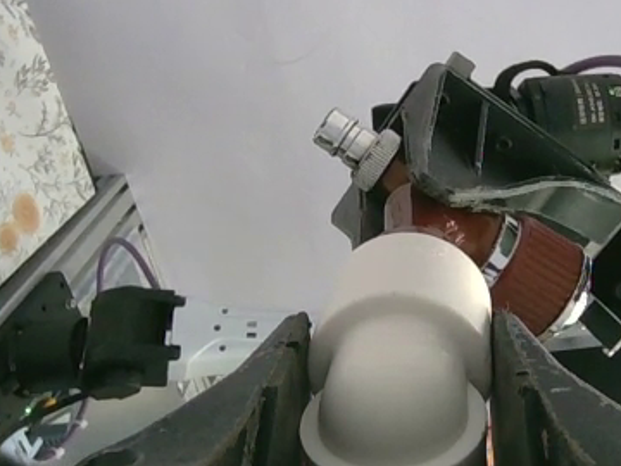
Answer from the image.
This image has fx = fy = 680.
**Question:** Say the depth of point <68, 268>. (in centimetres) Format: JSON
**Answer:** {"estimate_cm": 73.8}

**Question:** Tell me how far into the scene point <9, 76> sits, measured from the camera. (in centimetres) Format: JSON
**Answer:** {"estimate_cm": 68.8}

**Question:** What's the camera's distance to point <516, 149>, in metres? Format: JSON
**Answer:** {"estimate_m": 0.257}

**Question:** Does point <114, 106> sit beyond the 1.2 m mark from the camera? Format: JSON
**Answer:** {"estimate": false}

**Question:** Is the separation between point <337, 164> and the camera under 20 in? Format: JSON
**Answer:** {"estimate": false}

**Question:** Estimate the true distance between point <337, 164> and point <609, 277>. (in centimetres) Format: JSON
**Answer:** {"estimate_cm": 57.1}

